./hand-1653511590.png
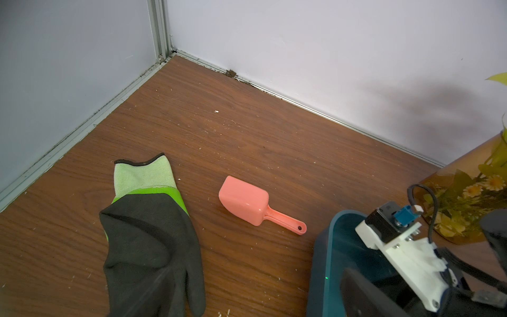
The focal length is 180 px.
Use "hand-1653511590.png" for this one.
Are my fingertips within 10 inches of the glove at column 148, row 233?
Yes
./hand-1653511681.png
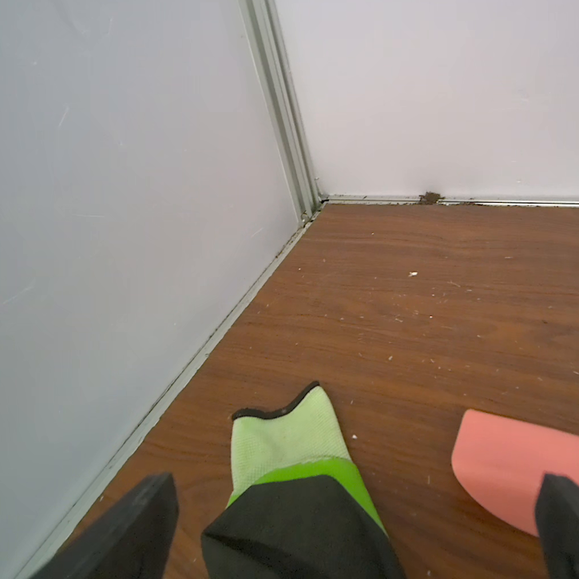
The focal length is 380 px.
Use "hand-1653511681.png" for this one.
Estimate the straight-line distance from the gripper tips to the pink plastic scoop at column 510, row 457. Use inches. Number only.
6.1
